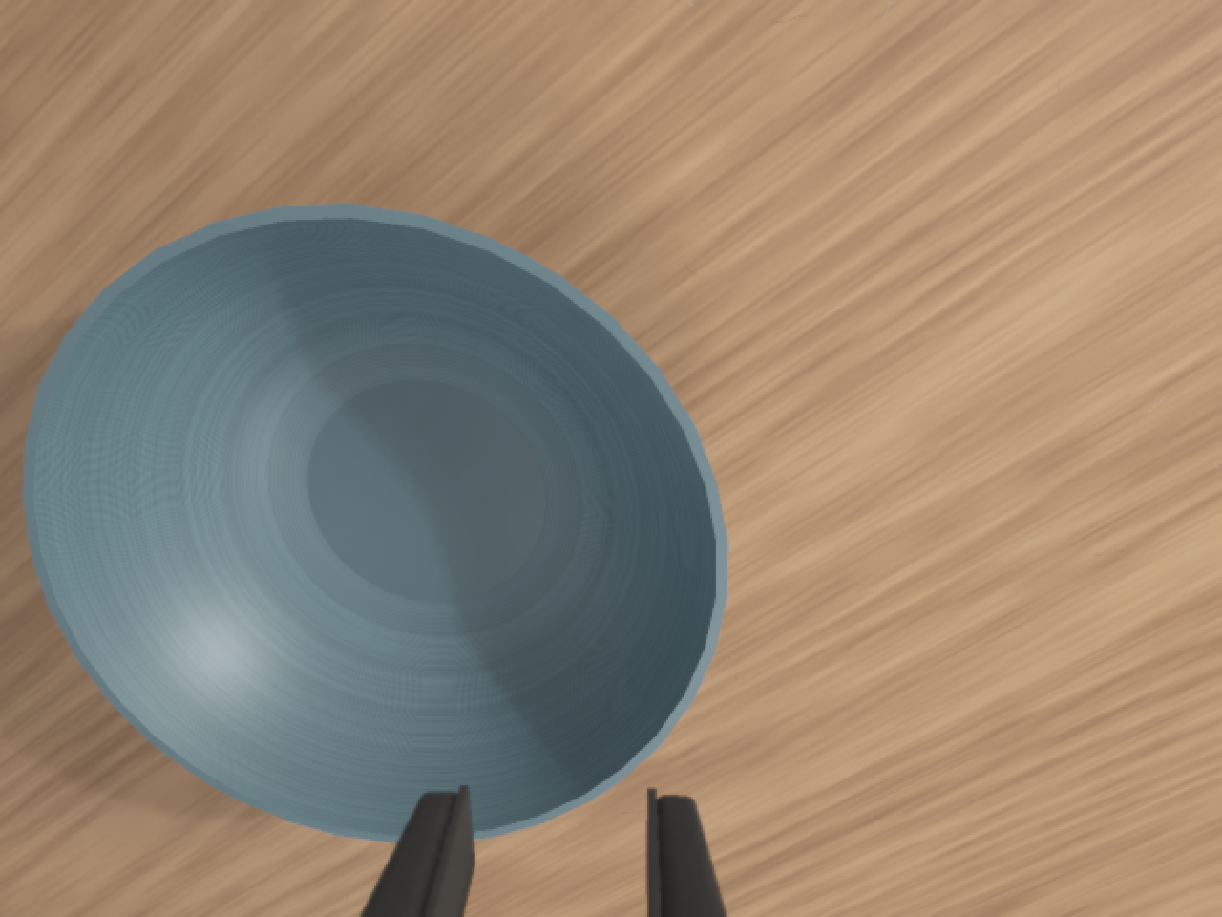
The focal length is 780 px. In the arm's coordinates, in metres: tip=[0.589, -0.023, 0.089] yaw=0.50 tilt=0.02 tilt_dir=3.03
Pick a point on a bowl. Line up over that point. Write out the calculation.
Bowl: pixel (375, 520)
Spot straight below the gripper: (609, 465)
Offset right in the picture ~ -0.079 m
Offset up in the picture ~ -0.024 m
Picture right, in the arm's axes = (cos(yaw), sin(yaw)) = (cos(0.50), sin(0.50)) = (0.878, 0.479)
Picture up, in the arm's axes = (-sin(yaw), cos(yaw)) = (-0.479, 0.878)
Move = offset right * picture right + offset up * picture up = -0.079 * (0.878, 0.479) + (-0.024) * (-0.479, 0.878) = (-0.058, -0.059) m
New position = tip + move = (0.589, -0.023) + (-0.058, -0.059) = (0.531, -0.082) m
Distance to move = sqrt((-0.058)**2 + (-0.059)**2) = 0.083 m
Lined up to begin with (within 0.02 m)? 0.083 >= 0.02, so no
